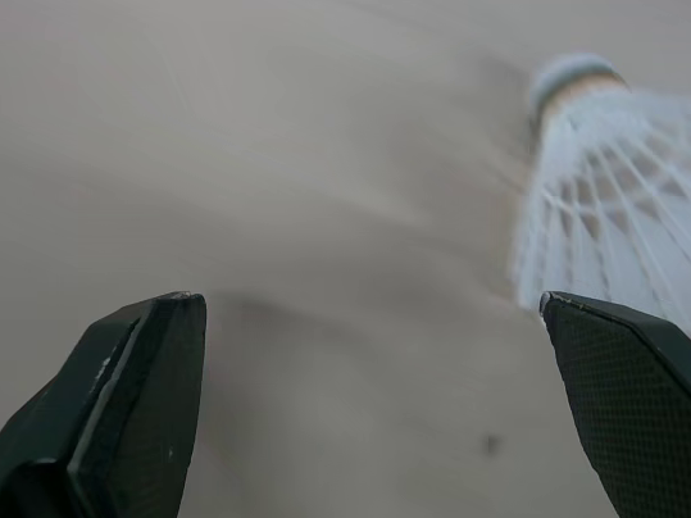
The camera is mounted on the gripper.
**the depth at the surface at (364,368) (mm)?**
Approx. 107 mm

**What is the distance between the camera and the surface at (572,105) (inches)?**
Approx. 5.8 in

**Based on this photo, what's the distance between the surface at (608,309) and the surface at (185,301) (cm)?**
Approx. 7.1 cm

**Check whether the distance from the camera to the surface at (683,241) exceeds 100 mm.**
Yes

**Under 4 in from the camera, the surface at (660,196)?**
No

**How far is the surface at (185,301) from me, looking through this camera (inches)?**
Approx. 3.4 in

